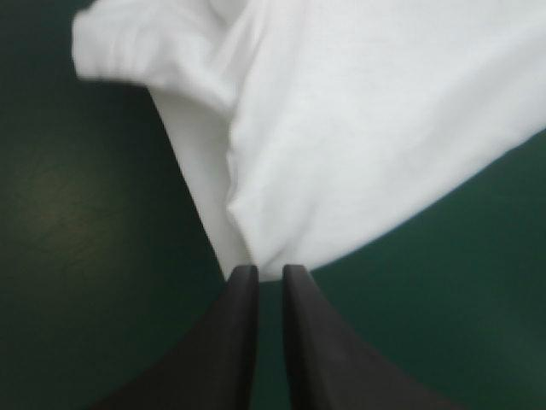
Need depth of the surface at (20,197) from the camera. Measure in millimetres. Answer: ~197 millimetres.
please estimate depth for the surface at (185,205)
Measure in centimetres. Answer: ~20.7 centimetres.
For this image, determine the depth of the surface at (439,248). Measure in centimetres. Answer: ~22.7 centimetres.
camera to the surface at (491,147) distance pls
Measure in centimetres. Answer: ~21.6 centimetres.
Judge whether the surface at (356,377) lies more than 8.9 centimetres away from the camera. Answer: No.
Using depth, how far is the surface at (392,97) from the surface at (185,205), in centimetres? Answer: ~11.2 centimetres.
